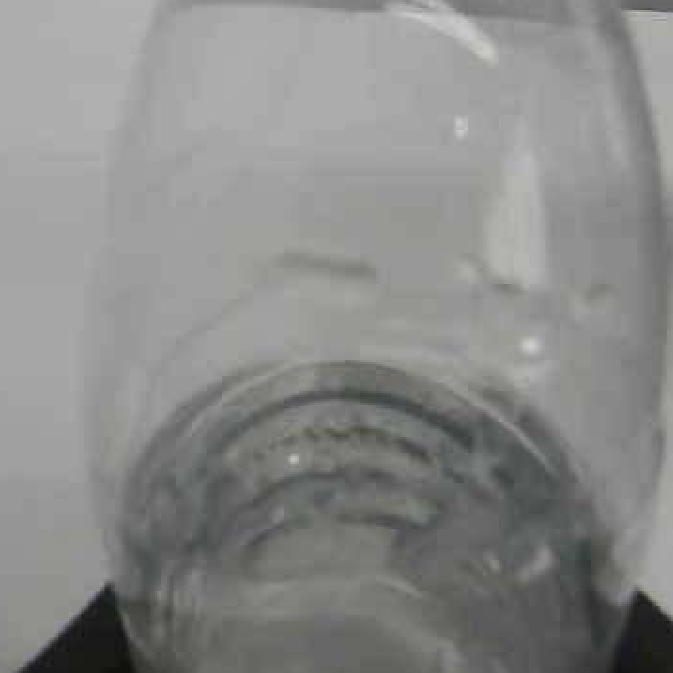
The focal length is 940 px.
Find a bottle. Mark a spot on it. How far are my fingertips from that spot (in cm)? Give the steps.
Where the fingertips would meet: at (368, 603), depth: about 12.0 cm
Bottle: at (380, 303), depth: about 28.5 cm
Forward = object depth - fingertip depth = 28.5 - 12.0 = 16.5 cm
Right of the fingertips: about 0.7 cm
Down from the fingertips: about -4.6 cm
Total distance = sqrt(forward^2 + right^2 + down^2) = sqrt(16.5^2 + 0.7^2 + (-4.6)^2) = 17.1 cm
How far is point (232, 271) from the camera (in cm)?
29.0
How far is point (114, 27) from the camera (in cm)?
46.0
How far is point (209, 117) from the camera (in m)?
0.365
